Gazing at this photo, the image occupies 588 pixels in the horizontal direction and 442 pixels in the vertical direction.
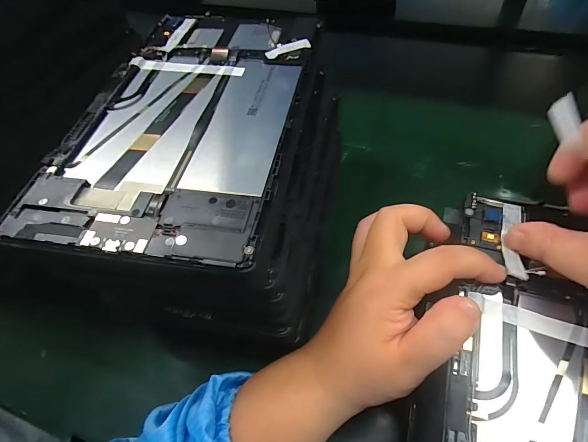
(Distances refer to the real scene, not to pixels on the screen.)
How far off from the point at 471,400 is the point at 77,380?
0.64 m

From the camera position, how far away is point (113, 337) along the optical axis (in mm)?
598

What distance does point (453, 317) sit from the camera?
0.525 feet

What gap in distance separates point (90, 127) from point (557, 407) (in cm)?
31.6

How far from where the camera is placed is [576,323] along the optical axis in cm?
16.9

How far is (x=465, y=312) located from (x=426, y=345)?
0.03m

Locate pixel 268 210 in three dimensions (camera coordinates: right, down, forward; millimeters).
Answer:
(-14, -6, 189)

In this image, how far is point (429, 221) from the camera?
20.3 centimetres

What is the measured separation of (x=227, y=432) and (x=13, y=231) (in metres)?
0.17

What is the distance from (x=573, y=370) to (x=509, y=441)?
48 mm

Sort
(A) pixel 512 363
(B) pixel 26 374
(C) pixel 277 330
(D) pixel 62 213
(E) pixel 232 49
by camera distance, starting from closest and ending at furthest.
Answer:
(A) pixel 512 363 < (D) pixel 62 213 < (C) pixel 277 330 < (E) pixel 232 49 < (B) pixel 26 374

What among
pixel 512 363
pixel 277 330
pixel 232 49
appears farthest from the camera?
pixel 232 49

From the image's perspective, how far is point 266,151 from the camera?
208 millimetres

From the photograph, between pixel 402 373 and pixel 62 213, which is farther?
pixel 62 213

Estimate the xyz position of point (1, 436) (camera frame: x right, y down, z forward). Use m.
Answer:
(-0.350, 0.259, 0.420)

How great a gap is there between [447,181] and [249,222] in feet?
0.95

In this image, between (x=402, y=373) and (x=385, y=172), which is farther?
(x=385, y=172)

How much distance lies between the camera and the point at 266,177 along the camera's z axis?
7.71 inches

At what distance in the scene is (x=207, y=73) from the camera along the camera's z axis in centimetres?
26.6

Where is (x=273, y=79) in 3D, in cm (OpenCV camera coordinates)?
(-1.5, -10.5, 25.4)

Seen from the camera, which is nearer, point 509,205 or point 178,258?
point 178,258

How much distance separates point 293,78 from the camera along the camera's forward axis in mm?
249

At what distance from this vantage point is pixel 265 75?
258 mm
